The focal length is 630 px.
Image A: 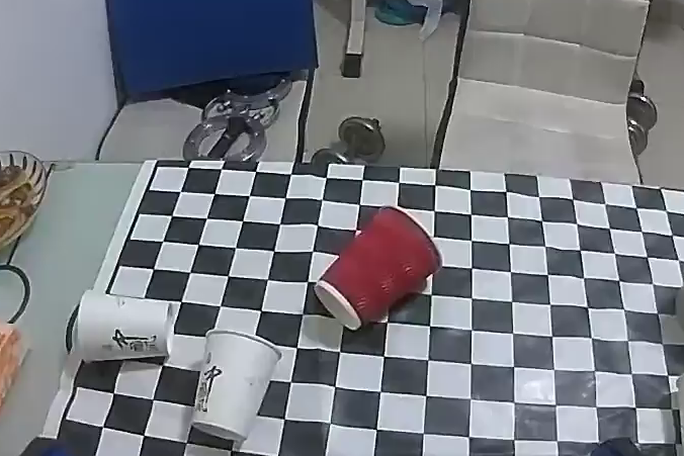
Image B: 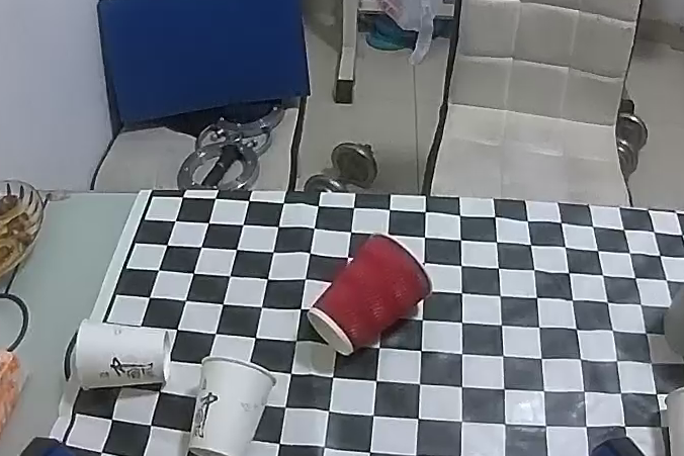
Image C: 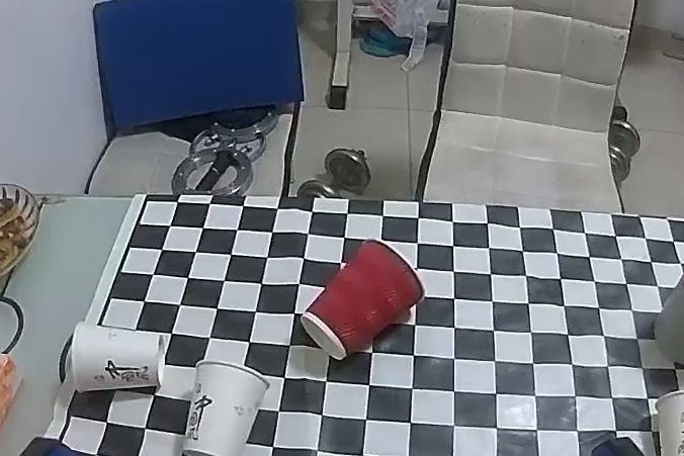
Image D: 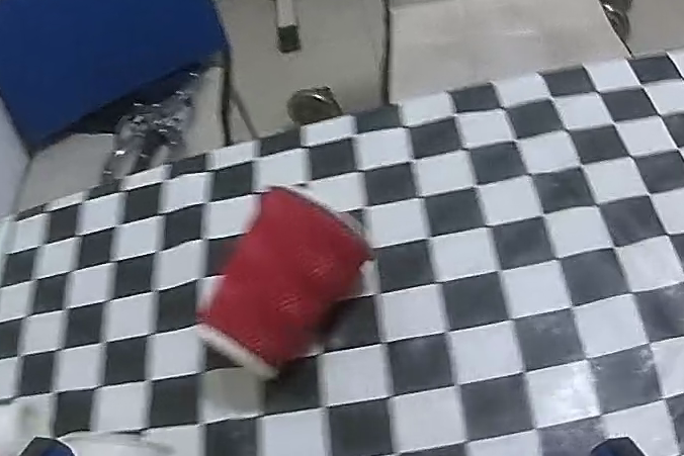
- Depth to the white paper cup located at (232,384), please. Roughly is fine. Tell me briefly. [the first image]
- Around 542 millimetres.
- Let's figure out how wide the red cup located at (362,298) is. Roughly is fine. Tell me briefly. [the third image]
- Somewhere near 79 millimetres.
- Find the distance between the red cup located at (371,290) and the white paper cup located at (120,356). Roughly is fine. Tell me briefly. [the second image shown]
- About 258 millimetres.
